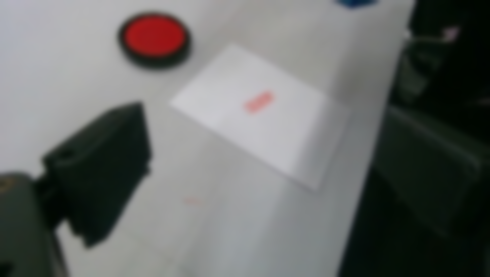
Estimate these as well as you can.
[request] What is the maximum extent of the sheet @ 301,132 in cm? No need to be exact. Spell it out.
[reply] Fifteen centimetres
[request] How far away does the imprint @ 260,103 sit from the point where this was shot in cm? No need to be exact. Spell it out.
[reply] Twenty-four centimetres
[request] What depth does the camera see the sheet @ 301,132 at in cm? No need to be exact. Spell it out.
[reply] Twenty-three centimetres
